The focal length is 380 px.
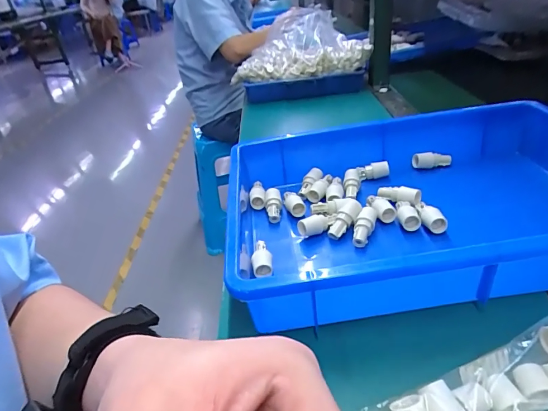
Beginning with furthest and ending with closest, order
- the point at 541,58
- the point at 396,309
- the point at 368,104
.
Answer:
the point at 541,58 → the point at 368,104 → the point at 396,309

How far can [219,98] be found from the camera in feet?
4.34

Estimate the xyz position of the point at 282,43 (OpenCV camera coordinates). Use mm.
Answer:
(23, -434, 1014)

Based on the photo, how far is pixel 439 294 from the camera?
0.32m

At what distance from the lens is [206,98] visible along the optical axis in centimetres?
130.1

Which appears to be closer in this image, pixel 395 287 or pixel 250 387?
pixel 250 387

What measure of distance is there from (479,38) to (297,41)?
1.763 feet

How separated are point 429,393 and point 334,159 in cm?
38.8

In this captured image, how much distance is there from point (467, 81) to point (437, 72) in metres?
0.09

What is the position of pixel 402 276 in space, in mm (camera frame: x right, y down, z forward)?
(101, 56, 297)

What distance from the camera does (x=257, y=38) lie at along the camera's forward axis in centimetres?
120.2

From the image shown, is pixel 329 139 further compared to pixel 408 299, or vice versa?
pixel 329 139

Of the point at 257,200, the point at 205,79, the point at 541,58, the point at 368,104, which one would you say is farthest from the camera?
the point at 205,79

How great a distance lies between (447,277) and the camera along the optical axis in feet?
0.99

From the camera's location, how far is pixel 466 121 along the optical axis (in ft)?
1.74

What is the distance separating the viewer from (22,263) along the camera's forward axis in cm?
29.6

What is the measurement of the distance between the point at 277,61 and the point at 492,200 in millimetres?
614

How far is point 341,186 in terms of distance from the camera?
505mm

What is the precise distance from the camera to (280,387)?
12.3 cm

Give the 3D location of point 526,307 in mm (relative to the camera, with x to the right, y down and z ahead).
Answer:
(229, 92, 343)

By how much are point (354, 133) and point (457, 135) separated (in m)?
0.15

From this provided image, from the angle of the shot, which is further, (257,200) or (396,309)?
(257,200)

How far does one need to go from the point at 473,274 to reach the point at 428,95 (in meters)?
0.93
